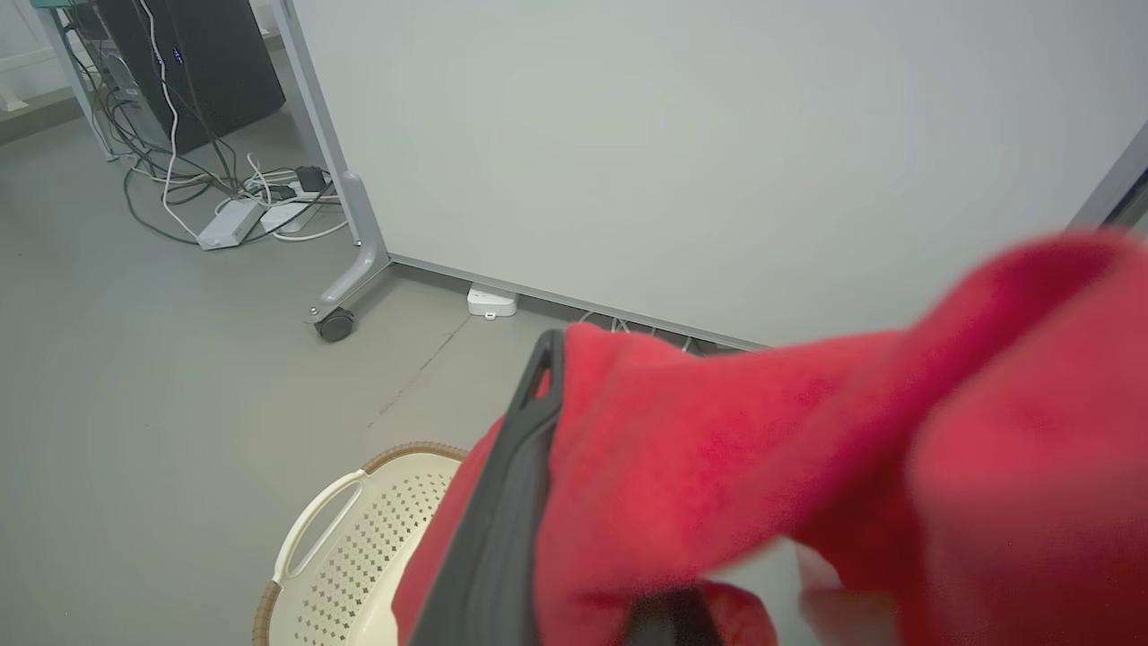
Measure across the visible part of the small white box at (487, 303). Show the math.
Real size ≈ 9.4 cm
Endpoints: (468, 298), (515, 310)
Size in the image = √((515 − 468)² + (310 − 298)²) = 49 px
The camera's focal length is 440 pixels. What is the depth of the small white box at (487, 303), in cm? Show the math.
Distance from the camera = focal length × real size / size in the image = 440 × 9.4 / 49 = 84.4 cm
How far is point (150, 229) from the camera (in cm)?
109.0
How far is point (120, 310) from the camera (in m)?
0.86
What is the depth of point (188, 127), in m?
1.35
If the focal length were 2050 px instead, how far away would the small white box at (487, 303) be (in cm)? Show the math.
Distance from the camera = focal length × real size / size in the image = 2050 × 9.4 / 49 = 393.3 cm
